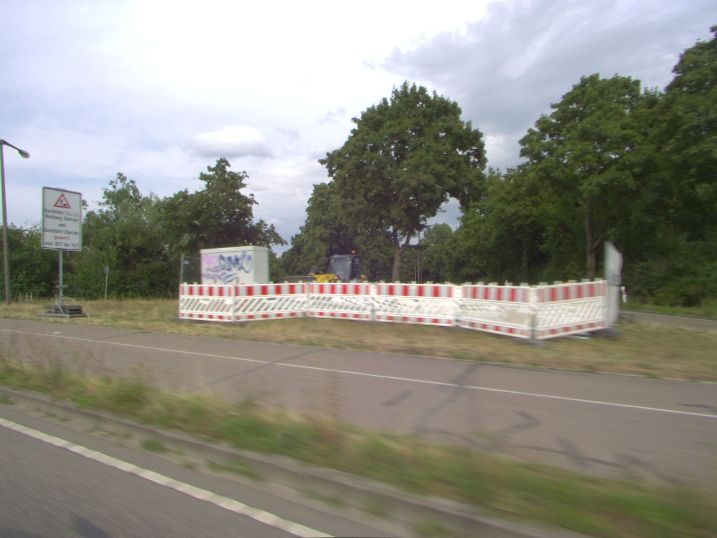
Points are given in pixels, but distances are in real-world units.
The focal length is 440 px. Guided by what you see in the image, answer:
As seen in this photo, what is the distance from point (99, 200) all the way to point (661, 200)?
50355 mm

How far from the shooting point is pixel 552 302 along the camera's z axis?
8440mm

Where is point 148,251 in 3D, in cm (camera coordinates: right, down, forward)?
(-1820, -148, 3740)

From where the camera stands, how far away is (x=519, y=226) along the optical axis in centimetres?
4035

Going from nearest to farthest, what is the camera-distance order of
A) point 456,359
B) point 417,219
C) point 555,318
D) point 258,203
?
point 456,359, point 555,318, point 417,219, point 258,203

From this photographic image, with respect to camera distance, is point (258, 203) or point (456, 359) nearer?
point (456, 359)

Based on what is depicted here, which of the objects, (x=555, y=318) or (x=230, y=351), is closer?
(x=230, y=351)

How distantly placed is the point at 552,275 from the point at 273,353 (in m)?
32.9

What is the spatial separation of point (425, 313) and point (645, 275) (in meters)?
17.9

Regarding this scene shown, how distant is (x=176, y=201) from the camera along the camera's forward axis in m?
30.6

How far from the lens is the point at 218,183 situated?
3436cm

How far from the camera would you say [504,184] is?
43.4m

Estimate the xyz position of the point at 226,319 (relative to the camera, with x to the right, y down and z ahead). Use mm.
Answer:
(-3574, 1301, 11709)

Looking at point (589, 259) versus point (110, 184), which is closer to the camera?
point (589, 259)

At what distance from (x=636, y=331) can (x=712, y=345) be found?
90.1 inches

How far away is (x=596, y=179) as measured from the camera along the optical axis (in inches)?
1057

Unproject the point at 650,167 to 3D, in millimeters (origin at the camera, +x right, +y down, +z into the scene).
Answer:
(16224, -5428, 25218)

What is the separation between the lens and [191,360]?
24.0ft

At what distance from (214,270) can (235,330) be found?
2.71 meters

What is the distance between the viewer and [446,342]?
28.9ft

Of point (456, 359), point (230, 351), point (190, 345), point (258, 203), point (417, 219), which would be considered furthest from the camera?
point (258, 203)

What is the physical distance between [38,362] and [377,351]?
5.13m

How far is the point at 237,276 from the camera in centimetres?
1228
